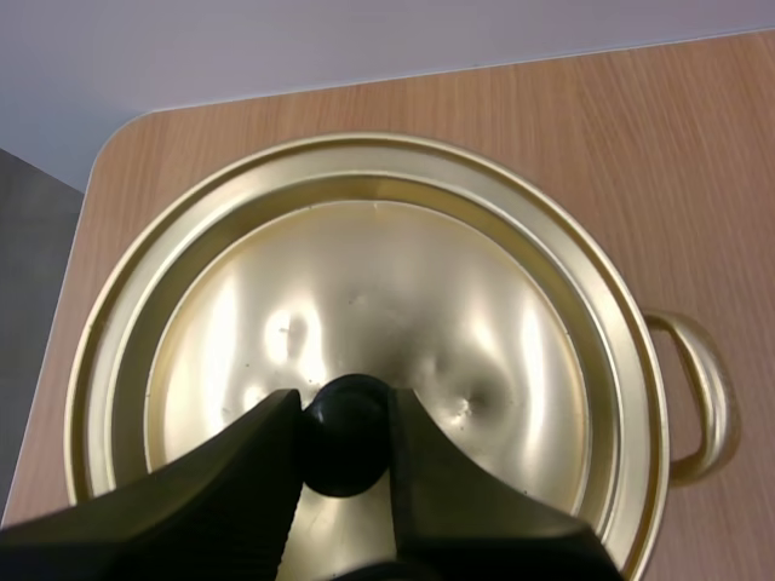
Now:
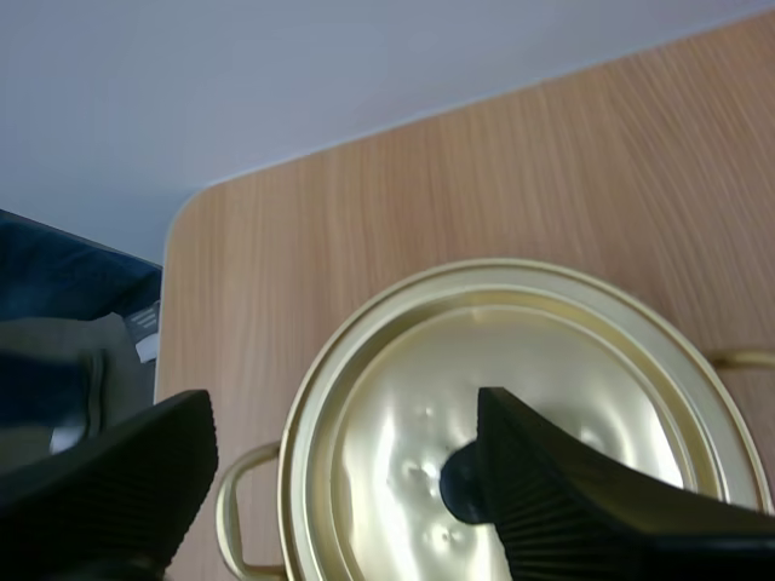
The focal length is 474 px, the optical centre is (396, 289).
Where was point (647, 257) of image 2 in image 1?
hidden
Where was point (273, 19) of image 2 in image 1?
out of view
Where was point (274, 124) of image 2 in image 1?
[232, 51]
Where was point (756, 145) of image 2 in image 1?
[704, 160]
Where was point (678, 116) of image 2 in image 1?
[639, 120]
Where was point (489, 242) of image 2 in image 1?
hidden
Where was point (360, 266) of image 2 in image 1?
hidden
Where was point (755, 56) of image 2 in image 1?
[716, 76]
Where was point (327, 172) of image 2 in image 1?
[282, 116]
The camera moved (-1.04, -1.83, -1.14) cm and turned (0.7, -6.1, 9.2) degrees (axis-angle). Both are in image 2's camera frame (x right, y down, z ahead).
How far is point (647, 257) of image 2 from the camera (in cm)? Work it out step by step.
In image 1: hidden, so can't triangulate
Estimated depth ≈ 24.1 cm
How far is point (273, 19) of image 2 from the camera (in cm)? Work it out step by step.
In image 1: out of view, so can't triangulate
Estimated depth ≈ 23.1 cm
